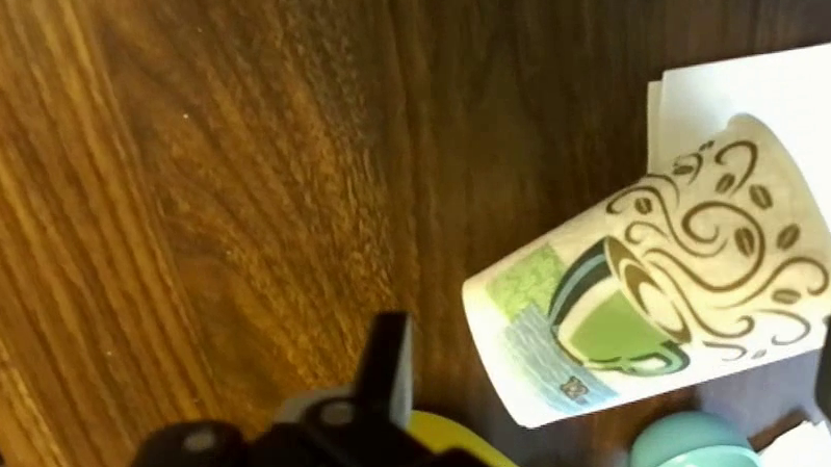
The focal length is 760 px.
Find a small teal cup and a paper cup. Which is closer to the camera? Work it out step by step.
Small teal cup: pixel (693, 456), depth ≈ 33.1 cm
Paper cup: pixel (683, 286), depth ≈ 20.5 cm
Depths: 20.5 < 33.1
Closer: paper cup
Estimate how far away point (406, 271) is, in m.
0.292
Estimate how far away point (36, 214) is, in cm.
24.8
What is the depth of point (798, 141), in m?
0.301
